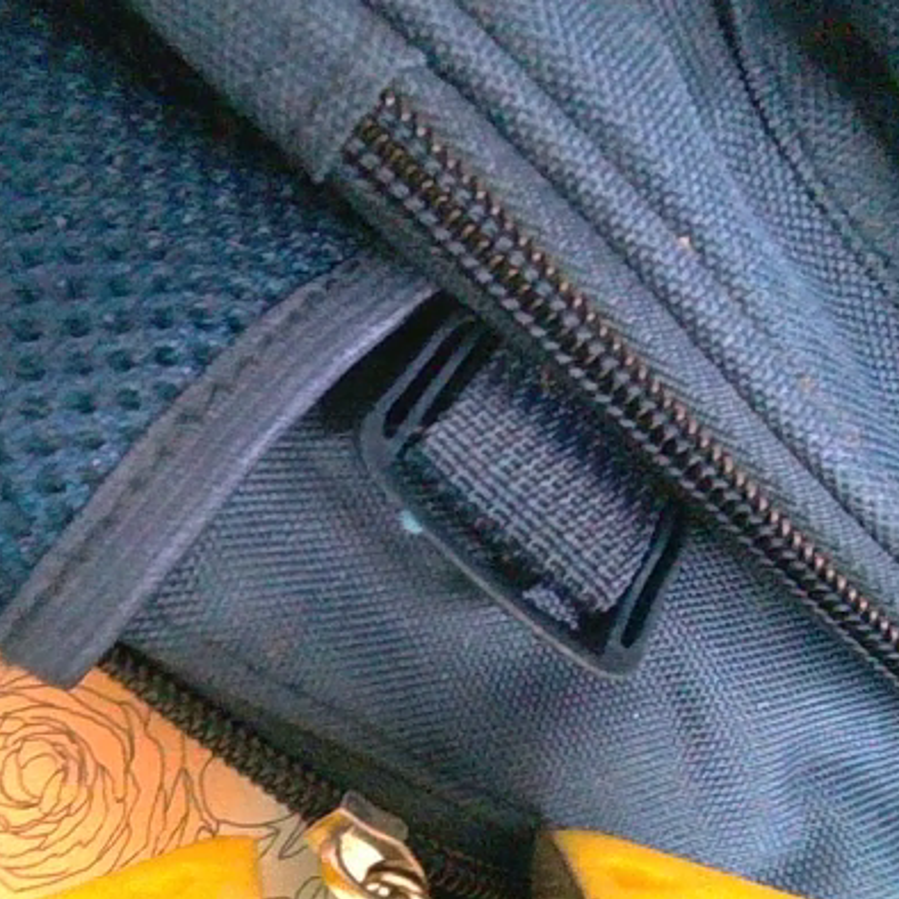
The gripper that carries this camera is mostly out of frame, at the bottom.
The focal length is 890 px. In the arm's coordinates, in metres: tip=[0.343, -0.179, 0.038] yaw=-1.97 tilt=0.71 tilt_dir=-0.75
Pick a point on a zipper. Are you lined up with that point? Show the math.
Zipper: pixel (400, 160)
Spot straight below the gripper: (394, 871)
Error right in the image ≈ -0.010 m
Error up in the image ≈ 0.059 m
Image right, in the arm's axes = (cos(yaw), sin(yaw)) = (cos(-1.97), sin(-1.97)) = (-0.389, -0.921)
Image up, in the arm's axes = (-sin(yaw), cos(yaw)) = (0.921, -0.389)
Move = error right × image right + error up × image up = -0.010 × (-0.389, -0.921) + 0.059 × (0.921, -0.389) = (0.058, -0.014) m
Target = tip + move = (0.343, -0.179) + (0.058, -0.014) = (0.401, -0.193) m
Distance to move = √(0.058² + (-0.014)²) = 0.060 m
Lined up (within 0.02 m)? 0.060 ≥ 0.02, so no
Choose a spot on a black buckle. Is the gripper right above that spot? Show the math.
Black buckle: pixel (601, 640)
Spot straight below the gripper: (394, 871)
Error right in the image ≈ 0.016 m
Error up in the image ≈ 0.024 m
Image right, in the arm's axes = (cos(yaw), sin(yaw)) = (cos(-1.97), sin(-1.97)) = (-0.389, -0.921)
Image up, in the arm's axes = (-sin(yaw), cos(yaw)) = (0.921, -0.389)
Move = error right × image right + error up × image up = 0.016 × (-0.389, -0.921) + 0.024 × (0.921, -0.389) = (0.016, -0.024) m
Target = tip + move = (0.343, -0.179) + (0.016, -0.024) = (0.359, -0.203) m
Distance to move = √(0.016² + (-0.024)²) = 0.029 m
Lined up (within 0.02 m)? 0.029 ≥ 0.02, so no
